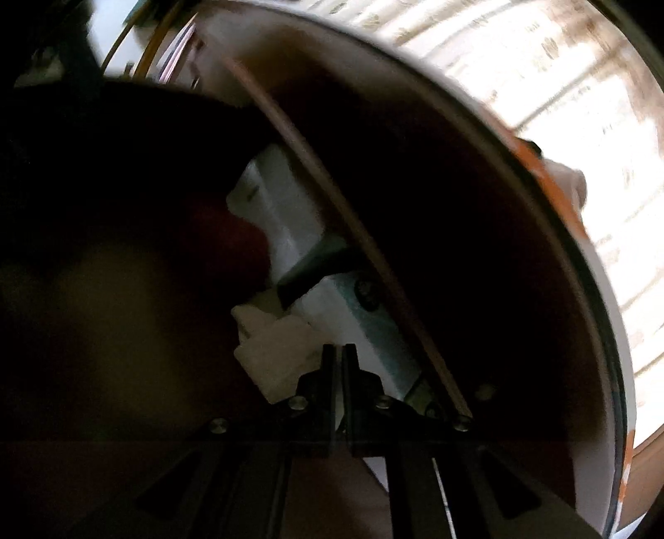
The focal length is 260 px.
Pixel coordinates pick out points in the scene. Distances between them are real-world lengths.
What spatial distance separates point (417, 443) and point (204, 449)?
59 millimetres

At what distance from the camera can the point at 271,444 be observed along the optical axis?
5.8 cm

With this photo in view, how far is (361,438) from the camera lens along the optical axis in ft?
0.218

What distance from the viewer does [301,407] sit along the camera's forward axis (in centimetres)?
7.6

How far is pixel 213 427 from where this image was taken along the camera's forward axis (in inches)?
2.41

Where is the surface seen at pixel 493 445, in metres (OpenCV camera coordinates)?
(0.046, 0.047, 0.053)

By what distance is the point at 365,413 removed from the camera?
7.6 cm

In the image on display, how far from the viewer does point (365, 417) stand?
0.246 ft

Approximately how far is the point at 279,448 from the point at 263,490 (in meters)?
0.015

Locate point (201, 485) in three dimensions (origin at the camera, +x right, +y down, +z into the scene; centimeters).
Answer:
(-3.1, 4.7, 4.0)

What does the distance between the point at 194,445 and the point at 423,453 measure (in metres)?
0.062

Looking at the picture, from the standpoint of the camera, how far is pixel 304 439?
6.5cm

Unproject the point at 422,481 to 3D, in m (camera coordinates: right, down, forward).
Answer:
(0.021, 0.046, 0.044)

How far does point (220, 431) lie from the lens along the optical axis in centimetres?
6.0

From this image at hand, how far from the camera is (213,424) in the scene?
0.062m
